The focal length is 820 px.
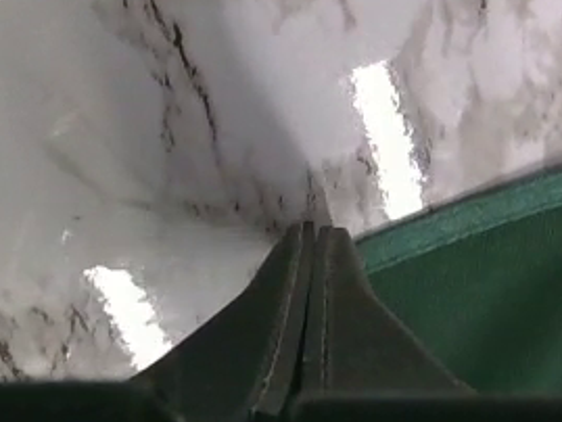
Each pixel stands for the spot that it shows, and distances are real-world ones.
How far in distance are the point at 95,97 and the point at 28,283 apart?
37mm

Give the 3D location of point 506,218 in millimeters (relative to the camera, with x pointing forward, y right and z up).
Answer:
(159, 45, -1)

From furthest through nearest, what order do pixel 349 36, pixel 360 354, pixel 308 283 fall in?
pixel 349 36
pixel 308 283
pixel 360 354

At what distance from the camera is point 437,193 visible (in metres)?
0.155

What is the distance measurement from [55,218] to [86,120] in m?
0.019

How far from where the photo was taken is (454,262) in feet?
0.532

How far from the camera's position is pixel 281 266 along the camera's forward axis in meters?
0.125

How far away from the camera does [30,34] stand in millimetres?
132

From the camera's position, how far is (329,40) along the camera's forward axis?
0.454 ft

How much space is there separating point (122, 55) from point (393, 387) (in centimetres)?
7.8

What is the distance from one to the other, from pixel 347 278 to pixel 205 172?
1.55 inches

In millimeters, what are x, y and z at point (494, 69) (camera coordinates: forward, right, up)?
(145, 39, 26)

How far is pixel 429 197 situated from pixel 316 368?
0.075 m

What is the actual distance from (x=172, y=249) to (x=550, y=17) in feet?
0.264

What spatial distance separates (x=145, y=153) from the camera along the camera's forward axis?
0.470 ft

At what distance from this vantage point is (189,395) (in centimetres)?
8.0

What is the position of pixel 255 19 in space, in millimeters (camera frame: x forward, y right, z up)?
(135, -4, 32)

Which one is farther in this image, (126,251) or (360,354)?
(126,251)

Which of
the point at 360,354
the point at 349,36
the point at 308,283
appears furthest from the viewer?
the point at 349,36

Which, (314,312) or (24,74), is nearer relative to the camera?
(314,312)

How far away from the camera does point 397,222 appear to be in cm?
15.7

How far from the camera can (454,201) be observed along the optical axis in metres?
0.156

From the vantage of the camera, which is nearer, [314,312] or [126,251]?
[314,312]
